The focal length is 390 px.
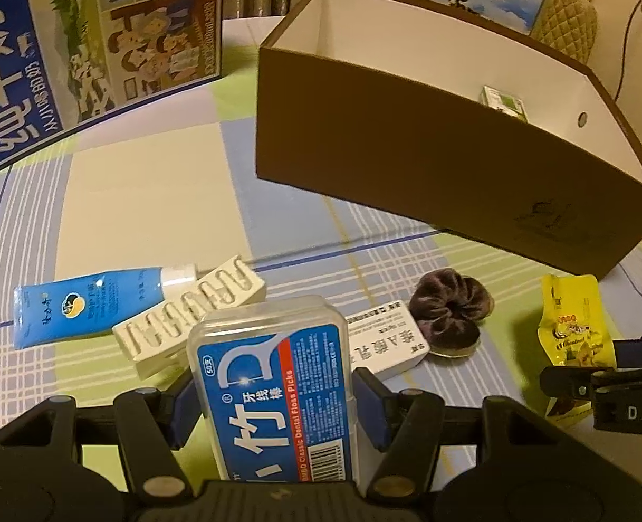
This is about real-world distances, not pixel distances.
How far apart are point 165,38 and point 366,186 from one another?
0.811 feet

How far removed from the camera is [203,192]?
0.999 feet

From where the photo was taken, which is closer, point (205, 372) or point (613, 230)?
point (205, 372)

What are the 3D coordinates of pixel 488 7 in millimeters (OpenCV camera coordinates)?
(249, -363, 442)

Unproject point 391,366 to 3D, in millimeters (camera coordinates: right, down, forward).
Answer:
(41, 60, 217)

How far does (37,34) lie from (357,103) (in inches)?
10.78

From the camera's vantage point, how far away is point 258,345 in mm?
124

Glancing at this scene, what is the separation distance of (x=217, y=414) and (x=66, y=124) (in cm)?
34.2

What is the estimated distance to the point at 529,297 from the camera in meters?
0.296

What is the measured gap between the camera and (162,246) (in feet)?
0.883

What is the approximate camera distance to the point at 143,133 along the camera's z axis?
0.338 meters

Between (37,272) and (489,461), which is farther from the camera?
(37,272)

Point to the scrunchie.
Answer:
(448,308)

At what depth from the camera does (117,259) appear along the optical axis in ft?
0.841

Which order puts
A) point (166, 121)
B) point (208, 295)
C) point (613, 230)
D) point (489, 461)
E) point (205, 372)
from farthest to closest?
point (166, 121)
point (613, 230)
point (208, 295)
point (205, 372)
point (489, 461)

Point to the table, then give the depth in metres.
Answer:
(142, 197), 0.293 metres

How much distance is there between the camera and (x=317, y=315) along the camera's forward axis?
12.8cm

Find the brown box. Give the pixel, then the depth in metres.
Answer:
[448, 171], 0.271 metres

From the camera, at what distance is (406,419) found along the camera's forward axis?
0.089 m

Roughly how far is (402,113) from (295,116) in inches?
2.92
